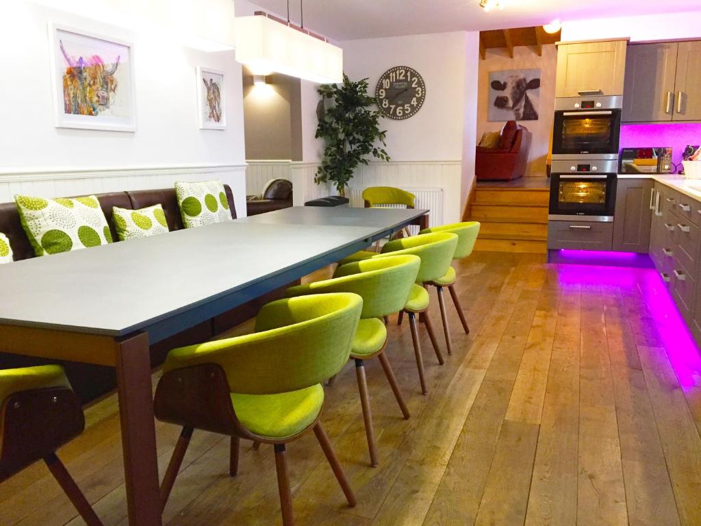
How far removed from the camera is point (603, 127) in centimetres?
570

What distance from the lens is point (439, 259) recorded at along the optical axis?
282 cm

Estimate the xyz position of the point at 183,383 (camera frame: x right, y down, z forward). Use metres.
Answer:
(-0.44, 0.32, 1.55)

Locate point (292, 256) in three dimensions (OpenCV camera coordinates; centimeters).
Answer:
(-23, -3, 232)

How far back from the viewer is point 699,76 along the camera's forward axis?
5.48m

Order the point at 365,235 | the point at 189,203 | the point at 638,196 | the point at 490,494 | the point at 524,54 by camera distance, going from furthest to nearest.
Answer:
1. the point at 524,54
2. the point at 638,196
3. the point at 189,203
4. the point at 365,235
5. the point at 490,494

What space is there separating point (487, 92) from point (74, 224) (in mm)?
10133

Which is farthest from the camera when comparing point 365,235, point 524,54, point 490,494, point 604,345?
point 524,54

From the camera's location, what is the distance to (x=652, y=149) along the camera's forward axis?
5809mm

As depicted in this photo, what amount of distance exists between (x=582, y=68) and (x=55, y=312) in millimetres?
5509

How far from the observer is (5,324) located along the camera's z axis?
1491 millimetres

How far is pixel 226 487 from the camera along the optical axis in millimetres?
2066

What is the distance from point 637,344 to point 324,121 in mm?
4552

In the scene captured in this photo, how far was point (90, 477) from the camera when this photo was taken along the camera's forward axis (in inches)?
84.0

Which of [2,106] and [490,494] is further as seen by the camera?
[2,106]

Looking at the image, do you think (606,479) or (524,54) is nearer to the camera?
(606,479)

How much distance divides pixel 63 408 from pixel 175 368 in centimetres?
31

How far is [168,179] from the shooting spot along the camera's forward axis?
4.69 m

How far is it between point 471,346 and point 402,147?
13.6ft

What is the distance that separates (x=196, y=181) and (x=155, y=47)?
3.62ft

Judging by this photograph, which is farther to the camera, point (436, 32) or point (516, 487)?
point (436, 32)

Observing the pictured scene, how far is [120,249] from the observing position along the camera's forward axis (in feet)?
8.46

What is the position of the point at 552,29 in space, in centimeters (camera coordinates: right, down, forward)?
(235, -271, 683)
